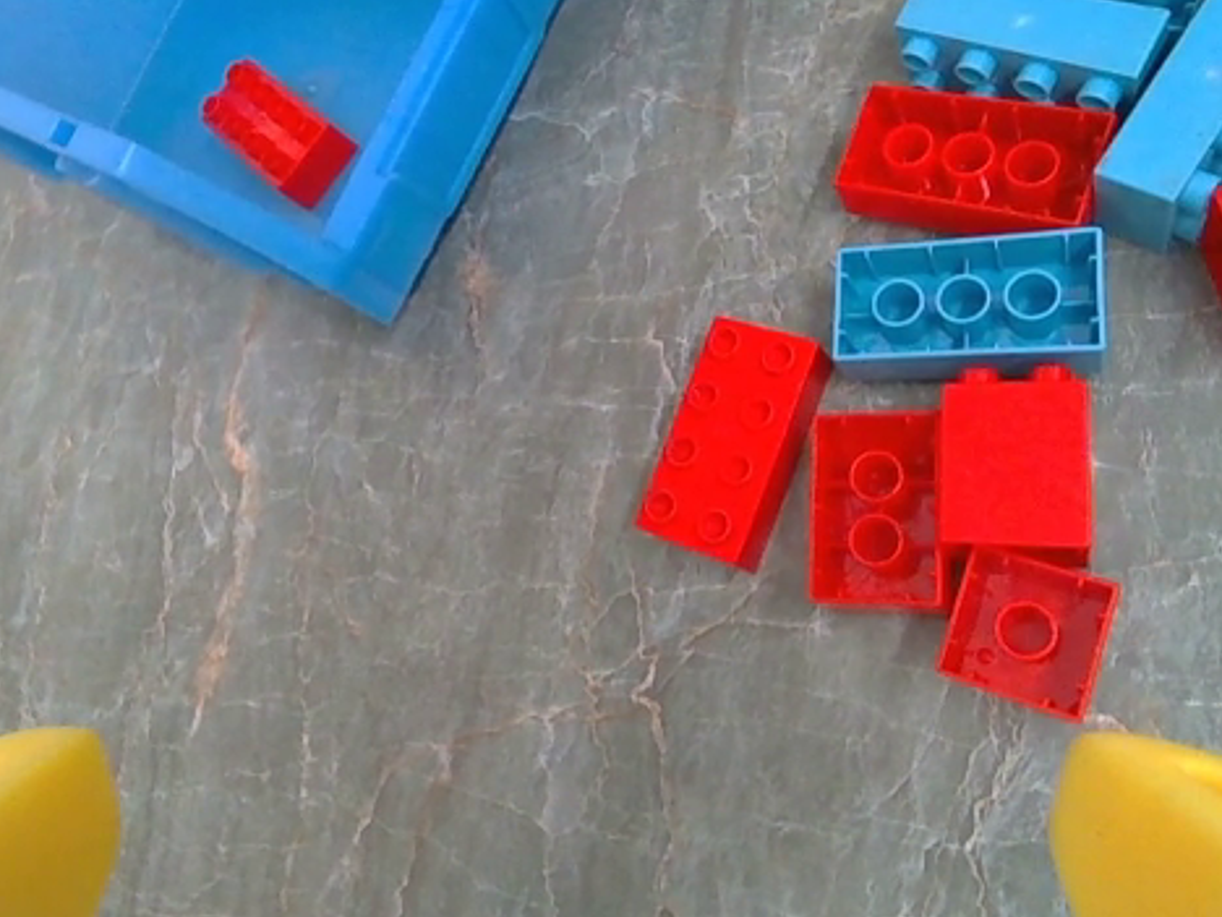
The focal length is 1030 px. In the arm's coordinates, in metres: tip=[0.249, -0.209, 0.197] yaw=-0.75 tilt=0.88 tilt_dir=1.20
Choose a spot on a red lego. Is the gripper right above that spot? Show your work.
Red lego: at (721, 479)
Spot straight below the gripper: (899, 768)
Error right in the image ≈ -0.034 m
Error up in the image ≈ 0.073 m
Image right, in the arm's axes = (cos(yaw), sin(yaw)) = (cos(-0.75), sin(-0.75)) = (0.732, -0.682)
Image up, in the arm's axes = (-sin(yaw), cos(yaw)) = (0.682, 0.732)
Move = error right × image right + error up × image up = -0.034 × (0.732, -0.682) + 0.073 × (0.682, 0.732) = (0.025, 0.077) m
New position = tip + move = (0.249, -0.209) + (0.025, 0.077) = (0.274, -0.132) m
Distance to move = √(0.025² + 0.077²) = 0.081 m
Lined up (within 0.02 m)? 0.081 ≥ 0.02, so no
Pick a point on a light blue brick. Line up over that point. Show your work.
Light blue brick: at (1011, 304)
Spot straight below the gripper: (899, 768)
Error right in the image ≈ 0.043 m
Error up in the image ≈ 0.110 m
Image right, in the arm's axes = (cos(yaw), sin(yaw)) = (cos(-0.75), sin(-0.75)) = (0.732, -0.682)
Image up, in the arm's axes = (-sin(yaw), cos(yaw)) = (0.682, 0.732)
Move = error right × image right + error up × image up = 0.043 × (0.732, -0.682) + 0.110 × (0.682, 0.732) = (0.106, 0.051) m
New position = tip + move = (0.249, -0.209) + (0.106, 0.051) = (0.355, -0.158) m
Distance to move = √(0.106² + 0.051²) = 0.118 m
Already lined up (within 0.02 m)? 0.118 ≥ 0.02, so no
